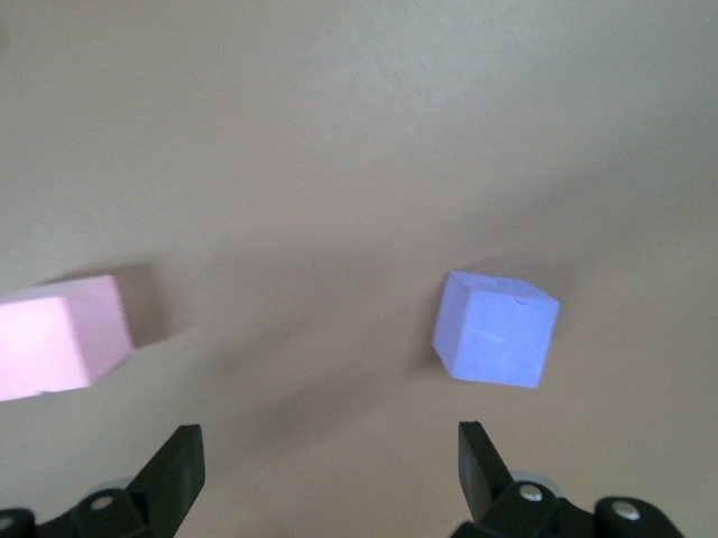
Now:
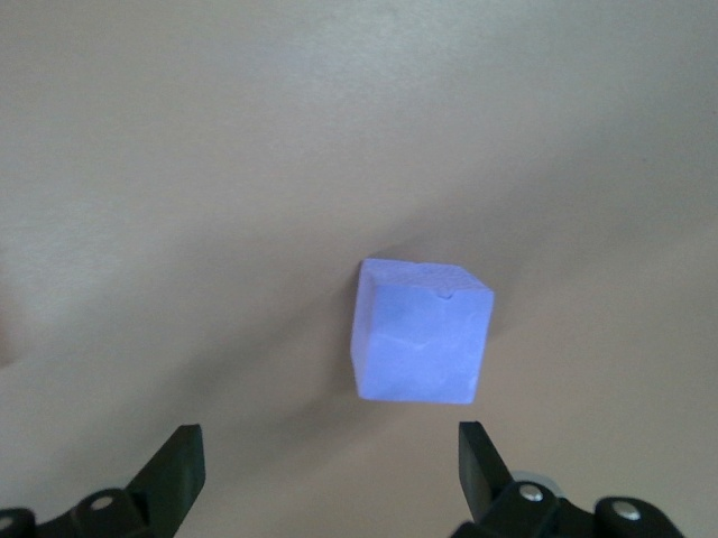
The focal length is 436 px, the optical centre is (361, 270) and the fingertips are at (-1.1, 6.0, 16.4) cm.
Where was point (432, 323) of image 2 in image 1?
[511, 322]
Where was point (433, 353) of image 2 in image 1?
[510, 346]
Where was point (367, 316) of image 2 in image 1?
[457, 314]
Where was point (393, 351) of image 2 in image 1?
[479, 342]
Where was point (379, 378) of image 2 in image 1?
[468, 363]
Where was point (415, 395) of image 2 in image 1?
[494, 378]
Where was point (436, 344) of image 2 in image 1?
[513, 339]
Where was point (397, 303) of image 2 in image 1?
[486, 305]
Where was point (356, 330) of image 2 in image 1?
[440, 325]
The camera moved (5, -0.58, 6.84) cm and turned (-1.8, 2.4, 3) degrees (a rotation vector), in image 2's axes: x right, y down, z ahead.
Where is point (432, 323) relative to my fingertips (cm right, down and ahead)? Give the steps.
Same point in image 1: (511, 322)
Lens distortion: small
Without the rotation = (511, 322) rotated by (1.8, -2.4, -3) degrees = (493, 300)
Shift in x = 493 - 432 = 61 px
Pixels from centre = 493 - 361 = 132 px
Depth = (focal length * move right - pixels from centre * move ahead) / shift = (436 * 5 - 132 * 6.84) / 61 = (2180 - 902.88) / 61 = 1277.12 / 61 = 20.9 cm
Right of the camera = (x - centre x) * depth / focal length = (432 - 361) * 20.9 / 436 = 3.4 cm
Down from the camera = (y - centre y) * depth / focal length = (323 - 270) * 20.9 / 436 = 2.5 cm
From the fingertips = (right, down, depth) - fingertips = (3.4, 2.5, 20.9) - (-1.1, 6.0, 16.4) = (4.5, -3.5, 4.5) cm
Between the fingers? no
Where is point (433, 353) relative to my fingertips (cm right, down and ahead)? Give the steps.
Same point in image 1: (510, 346)
Lens distortion: small
Without the rotation = (510, 346) rotated by (1.8, -2.4, -3) degrees = (493, 324)
Shift in x = 493 - 433 = 60 px
Pixels from centre = 493 - 361 = 132 px
Depth = (focal length * move right - pixels from centre * move ahead) / shift = (436 * 5 - 132 * 6.84) / 60 = (2180 - 902.88) / 60 = 1277.12 / 60 = 21.3 cm
Right of the camera = (x - centre x) * depth / focal length = (433 - 361) * 21.3 / 436 = 3.5 cm
Down from the camera = (y - centre y) * depth / focal length = (353 - 270) * 21.3 / 436 = 4.1 cm
From the fingertips = (right, down, depth) - fingertips = (3.5, 4.1, 21.3) - (-1.1, 6.0, 16.4) = (4.6, -1.9, 4.9) cm
Between the fingers? no
